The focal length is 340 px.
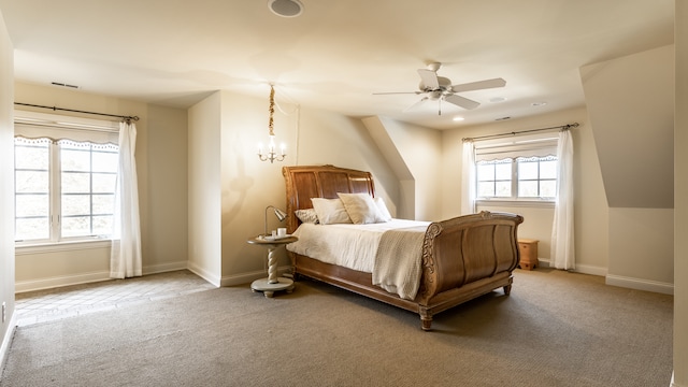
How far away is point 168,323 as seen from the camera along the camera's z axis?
315 cm

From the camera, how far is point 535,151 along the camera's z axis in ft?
19.0

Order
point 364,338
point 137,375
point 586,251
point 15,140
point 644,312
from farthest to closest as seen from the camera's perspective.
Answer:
point 586,251
point 15,140
point 644,312
point 364,338
point 137,375

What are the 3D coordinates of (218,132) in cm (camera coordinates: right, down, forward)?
(-163, -79, 445)

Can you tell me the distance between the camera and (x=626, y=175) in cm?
420

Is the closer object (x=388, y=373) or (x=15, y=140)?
(x=388, y=373)

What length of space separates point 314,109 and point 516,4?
3417 millimetres

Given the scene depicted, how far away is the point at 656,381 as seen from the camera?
2207 millimetres

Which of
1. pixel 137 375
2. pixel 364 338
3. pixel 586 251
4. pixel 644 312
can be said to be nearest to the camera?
pixel 137 375

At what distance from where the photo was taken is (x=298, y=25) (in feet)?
8.69

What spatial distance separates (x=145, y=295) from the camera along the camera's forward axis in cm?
400

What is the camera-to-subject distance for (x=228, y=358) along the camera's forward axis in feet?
8.18

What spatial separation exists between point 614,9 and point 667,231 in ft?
11.0

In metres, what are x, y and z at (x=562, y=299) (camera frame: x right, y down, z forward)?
(2.49, 1.20, 3.88)

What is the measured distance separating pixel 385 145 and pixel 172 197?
3669mm

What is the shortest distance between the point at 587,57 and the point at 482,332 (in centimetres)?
275

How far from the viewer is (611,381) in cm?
221

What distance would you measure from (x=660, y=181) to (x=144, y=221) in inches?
266

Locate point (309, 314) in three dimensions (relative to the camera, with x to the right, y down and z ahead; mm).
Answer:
(-346, 1199, 3385)

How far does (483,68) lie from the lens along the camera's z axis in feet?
11.6

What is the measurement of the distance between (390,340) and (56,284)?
4312mm

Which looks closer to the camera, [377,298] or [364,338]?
[364,338]

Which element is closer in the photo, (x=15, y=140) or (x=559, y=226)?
(x=15, y=140)
